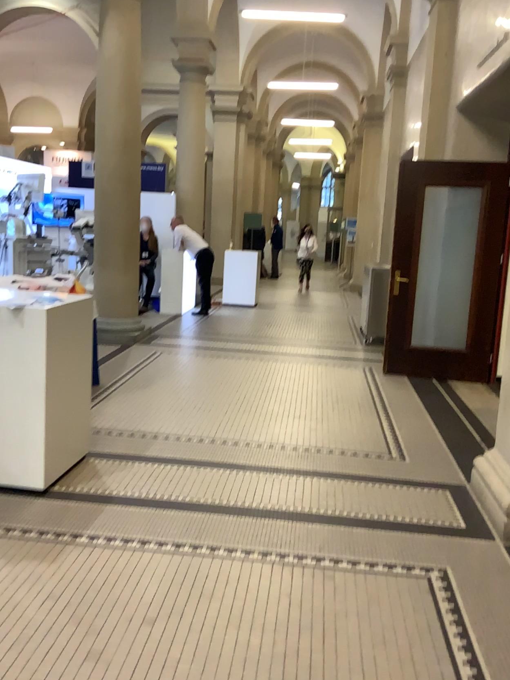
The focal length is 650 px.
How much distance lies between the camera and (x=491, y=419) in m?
4.71

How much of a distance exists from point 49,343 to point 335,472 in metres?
1.80

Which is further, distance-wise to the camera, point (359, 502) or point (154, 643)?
point (359, 502)

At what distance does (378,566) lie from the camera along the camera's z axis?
289cm

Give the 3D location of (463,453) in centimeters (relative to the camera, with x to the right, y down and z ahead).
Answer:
(133, 73, 418)

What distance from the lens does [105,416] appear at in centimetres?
477

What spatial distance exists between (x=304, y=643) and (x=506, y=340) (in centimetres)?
209

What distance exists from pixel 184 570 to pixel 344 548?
0.75 m

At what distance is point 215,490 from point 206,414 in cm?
145

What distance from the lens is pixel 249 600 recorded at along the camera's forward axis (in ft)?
8.50

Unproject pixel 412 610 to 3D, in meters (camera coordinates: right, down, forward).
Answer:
(0.61, 1.05, 2.58)

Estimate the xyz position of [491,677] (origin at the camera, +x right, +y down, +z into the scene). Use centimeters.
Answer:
(79, 113, 222)

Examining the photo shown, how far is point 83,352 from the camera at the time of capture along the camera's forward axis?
12.8ft

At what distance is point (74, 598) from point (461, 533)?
1.84 meters

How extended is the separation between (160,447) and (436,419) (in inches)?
80.5

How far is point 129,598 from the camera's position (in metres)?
2.58

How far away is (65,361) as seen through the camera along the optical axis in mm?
3668

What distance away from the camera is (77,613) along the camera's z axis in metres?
2.46

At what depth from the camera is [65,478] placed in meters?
3.69
